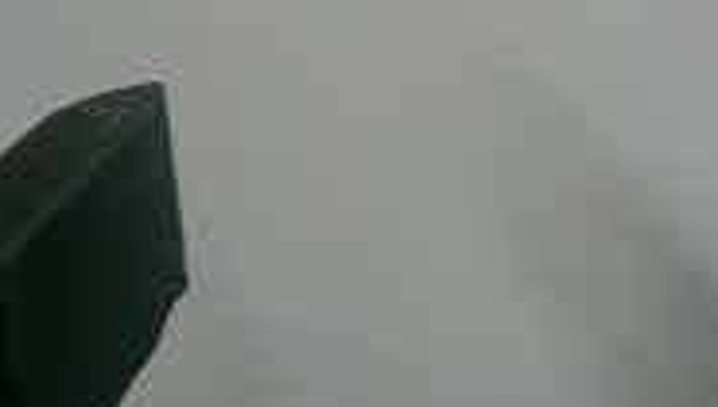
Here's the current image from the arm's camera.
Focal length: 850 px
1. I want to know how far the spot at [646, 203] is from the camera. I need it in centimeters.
15.0cm
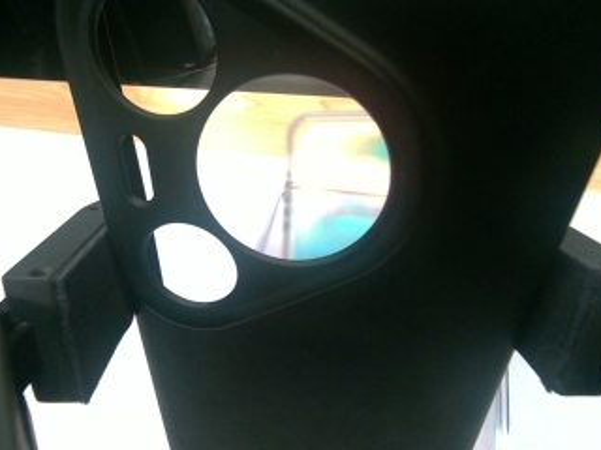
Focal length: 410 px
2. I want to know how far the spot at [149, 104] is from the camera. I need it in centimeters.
41.7cm
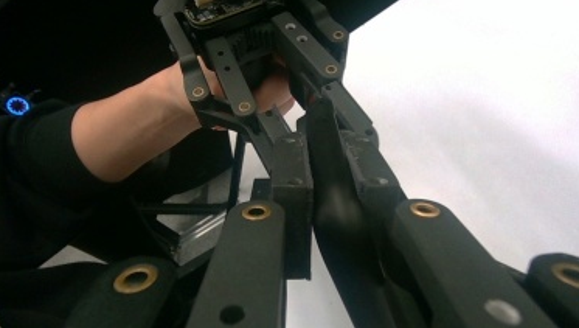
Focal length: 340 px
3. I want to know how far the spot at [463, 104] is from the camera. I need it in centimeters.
30.0cm
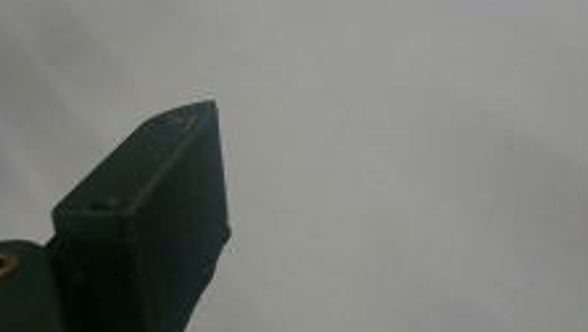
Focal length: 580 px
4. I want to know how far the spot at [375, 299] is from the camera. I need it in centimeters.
20.7cm
